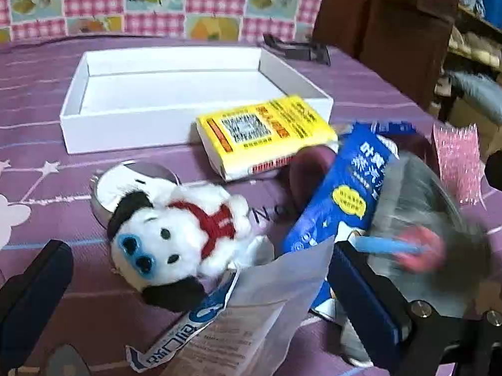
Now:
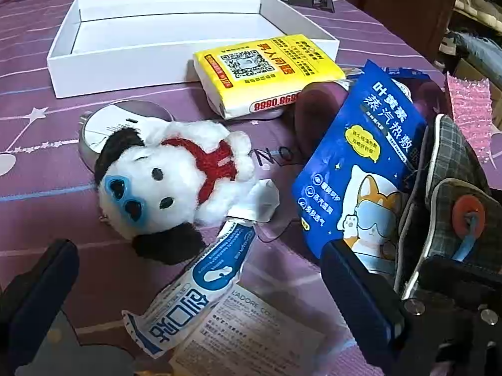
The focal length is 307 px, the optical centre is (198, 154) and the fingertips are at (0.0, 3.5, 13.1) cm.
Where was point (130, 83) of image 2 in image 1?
[137, 142]
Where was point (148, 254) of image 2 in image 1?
[156, 303]
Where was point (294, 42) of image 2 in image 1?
[289, 105]
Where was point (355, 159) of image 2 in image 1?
[342, 216]
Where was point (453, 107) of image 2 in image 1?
[439, 157]
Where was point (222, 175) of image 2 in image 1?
[223, 234]
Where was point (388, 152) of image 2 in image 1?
[373, 208]
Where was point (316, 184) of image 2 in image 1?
[304, 240]
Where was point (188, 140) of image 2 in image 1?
[192, 203]
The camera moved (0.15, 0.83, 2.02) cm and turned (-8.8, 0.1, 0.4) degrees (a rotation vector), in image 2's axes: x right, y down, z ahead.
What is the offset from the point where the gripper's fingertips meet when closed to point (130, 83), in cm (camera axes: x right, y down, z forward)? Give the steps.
Same point in image 1: (137, 142)
Lens distortion: too large to triangulate
Depth ≈ 24.4 cm
Right of the camera ≈ -5.6 cm
Down from the camera ≈ -5.8 cm
Offset = (right, down, depth) - fingertips = (-5.6, -5.8, 24.4) - (0.0, 3.5, 13.1) = (-5.6, -9.3, 11.3) cm
Between the fingers? no
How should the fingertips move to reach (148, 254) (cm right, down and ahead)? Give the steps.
Same point in image 1: (156, 303)
Lens distortion: too large to triangulate
Depth ≈ 13.7 cm
Right of the camera ≈ -2.3 cm
Down from the camera ≈ 4.7 cm
Offset = (right, down, depth) - fingertips = (-2.3, 4.7, 13.7) - (0.0, 3.5, 13.1) = (-2.3, 1.2, 0.6) cm
Between the fingers? maybe
